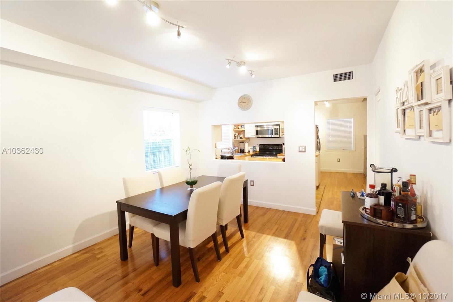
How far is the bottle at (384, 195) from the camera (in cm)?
134.8
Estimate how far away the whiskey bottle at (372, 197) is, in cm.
135.9
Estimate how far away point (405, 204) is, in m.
1.114
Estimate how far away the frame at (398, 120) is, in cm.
155.7
